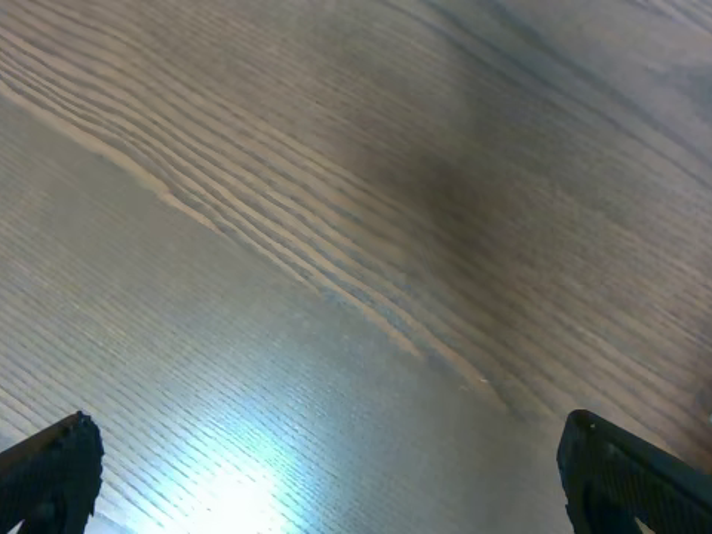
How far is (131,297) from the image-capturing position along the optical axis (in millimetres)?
306

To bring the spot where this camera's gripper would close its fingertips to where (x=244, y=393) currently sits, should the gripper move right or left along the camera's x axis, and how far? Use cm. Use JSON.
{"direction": "left", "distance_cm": 6.3}

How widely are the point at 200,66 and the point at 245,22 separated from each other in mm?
44

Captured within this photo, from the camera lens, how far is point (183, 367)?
30.2 cm

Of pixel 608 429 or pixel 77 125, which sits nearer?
pixel 608 429

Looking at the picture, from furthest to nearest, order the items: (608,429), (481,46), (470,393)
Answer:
(481,46) > (470,393) > (608,429)

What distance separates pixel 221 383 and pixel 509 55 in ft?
0.957

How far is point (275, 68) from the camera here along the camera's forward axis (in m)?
0.329

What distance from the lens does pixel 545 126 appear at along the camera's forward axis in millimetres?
331

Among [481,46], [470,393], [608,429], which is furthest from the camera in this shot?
[481,46]

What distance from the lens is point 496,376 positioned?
1.014 feet

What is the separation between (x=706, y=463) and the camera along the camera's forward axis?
30.8cm

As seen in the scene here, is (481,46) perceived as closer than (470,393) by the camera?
No

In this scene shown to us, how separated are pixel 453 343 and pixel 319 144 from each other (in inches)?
6.17

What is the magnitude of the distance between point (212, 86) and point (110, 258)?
0.136 m

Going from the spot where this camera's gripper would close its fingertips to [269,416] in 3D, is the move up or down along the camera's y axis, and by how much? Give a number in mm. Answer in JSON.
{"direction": "down", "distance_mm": 60}

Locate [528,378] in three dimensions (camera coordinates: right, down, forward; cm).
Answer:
(10.8, 7.0, 31.0)

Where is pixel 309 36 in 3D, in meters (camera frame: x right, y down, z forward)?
(-0.033, -0.161, 0.333)

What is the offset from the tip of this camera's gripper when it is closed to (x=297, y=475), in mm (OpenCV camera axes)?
(-28, 96, 202)

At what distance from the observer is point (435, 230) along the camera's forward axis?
1.046ft

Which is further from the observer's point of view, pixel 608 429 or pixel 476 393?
pixel 476 393

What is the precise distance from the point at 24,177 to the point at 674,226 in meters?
0.435

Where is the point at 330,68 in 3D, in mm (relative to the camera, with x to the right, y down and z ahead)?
(-18, -136, 330)

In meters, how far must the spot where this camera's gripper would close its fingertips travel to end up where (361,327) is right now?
0.215

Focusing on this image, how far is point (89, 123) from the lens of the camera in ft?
1.047

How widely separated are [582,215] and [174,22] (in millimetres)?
309

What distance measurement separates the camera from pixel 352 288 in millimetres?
312
